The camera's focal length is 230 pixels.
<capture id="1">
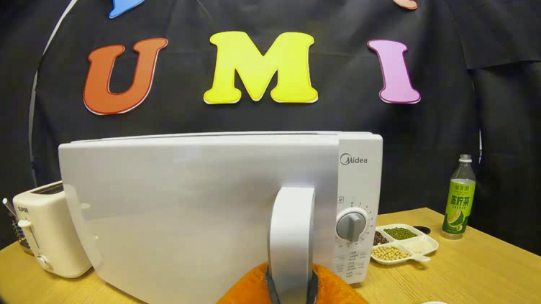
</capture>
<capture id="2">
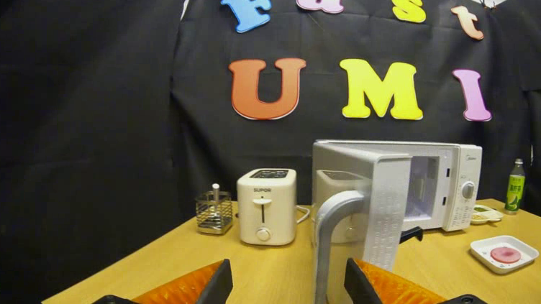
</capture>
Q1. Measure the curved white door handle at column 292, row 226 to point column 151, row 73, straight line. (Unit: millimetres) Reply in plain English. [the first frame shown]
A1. Taking depth into account, the curved white door handle at column 292, row 226 and point column 151, row 73 are 696 millimeters apart.

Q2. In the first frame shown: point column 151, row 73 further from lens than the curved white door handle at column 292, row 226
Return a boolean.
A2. true

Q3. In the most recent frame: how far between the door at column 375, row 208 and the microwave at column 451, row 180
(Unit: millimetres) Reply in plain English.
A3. The straight-line distance between the door at column 375, row 208 and the microwave at column 451, row 180 is 415 millimeters.

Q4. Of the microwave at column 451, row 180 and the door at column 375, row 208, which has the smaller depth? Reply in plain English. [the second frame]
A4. In the comparison between the microwave at column 451, row 180 and the door at column 375, row 208, the closer to the camera is the door.

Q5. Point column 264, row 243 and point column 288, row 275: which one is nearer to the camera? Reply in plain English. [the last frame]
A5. Of point column 288, row 275 and point column 264, row 243, the one nearer the lens is point column 288, row 275.

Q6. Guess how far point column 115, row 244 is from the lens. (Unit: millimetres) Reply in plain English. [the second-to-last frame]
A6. The camera sees point column 115, row 244 at a depth of 132 millimeters.

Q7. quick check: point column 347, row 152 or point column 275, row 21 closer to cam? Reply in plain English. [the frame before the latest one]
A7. Point column 347, row 152 and point column 275, row 21 differ in depth, and the closer of them is point column 347, row 152.

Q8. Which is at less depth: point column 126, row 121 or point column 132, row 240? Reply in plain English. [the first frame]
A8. Comparing point column 126, row 121 with point column 132, row 240, the nearer to the camera is point column 132, row 240.

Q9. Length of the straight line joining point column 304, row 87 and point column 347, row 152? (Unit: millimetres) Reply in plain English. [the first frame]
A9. The direct distance between point column 304, row 87 and point column 347, row 152 works out to 467 millimeters.

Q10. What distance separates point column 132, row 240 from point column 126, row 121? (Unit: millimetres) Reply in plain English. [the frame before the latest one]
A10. Between point column 132, row 240 and point column 126, row 121, the distance is 585 millimeters.

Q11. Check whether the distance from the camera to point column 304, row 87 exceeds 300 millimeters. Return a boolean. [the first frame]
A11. true

